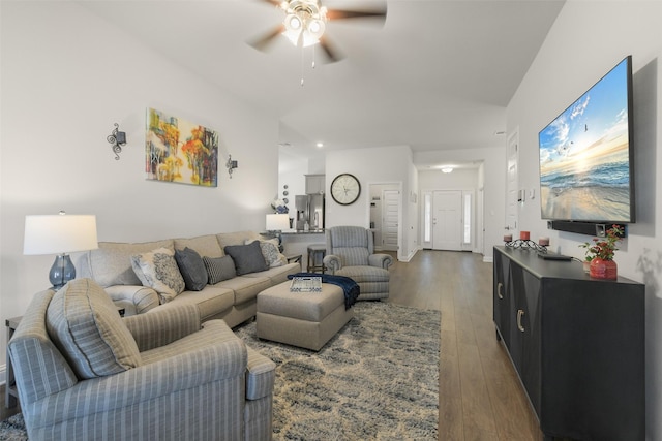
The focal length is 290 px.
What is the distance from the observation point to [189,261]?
2713 millimetres

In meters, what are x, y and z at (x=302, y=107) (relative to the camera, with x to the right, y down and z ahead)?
(-0.45, -1.77, 4.48)

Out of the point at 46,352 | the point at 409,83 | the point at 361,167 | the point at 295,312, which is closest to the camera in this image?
the point at 46,352

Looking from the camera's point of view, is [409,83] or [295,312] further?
[409,83]

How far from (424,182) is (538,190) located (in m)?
6.63

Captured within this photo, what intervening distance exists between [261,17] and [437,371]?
10.4 feet

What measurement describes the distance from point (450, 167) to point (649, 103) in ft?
23.3

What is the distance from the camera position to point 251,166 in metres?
4.48

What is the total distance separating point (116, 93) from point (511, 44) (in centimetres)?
377

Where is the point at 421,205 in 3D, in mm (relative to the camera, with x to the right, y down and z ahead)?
(2939, -504, 9281)

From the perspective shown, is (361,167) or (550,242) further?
(361,167)

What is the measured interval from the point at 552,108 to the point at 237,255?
11.2 ft

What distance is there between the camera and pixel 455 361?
232 centimetres

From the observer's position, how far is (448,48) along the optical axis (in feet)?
9.23

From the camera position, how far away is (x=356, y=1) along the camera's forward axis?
2172 mm

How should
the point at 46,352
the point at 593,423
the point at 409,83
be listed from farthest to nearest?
the point at 409,83 > the point at 593,423 > the point at 46,352

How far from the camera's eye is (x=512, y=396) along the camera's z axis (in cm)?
189

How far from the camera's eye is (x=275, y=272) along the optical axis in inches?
137

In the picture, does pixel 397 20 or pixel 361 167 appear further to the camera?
pixel 361 167

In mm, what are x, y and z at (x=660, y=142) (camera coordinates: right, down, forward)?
(1434, -342, 1244)

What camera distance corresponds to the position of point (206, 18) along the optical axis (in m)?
2.45

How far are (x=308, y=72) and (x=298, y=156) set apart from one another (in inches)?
190

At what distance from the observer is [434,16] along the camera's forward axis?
2365mm
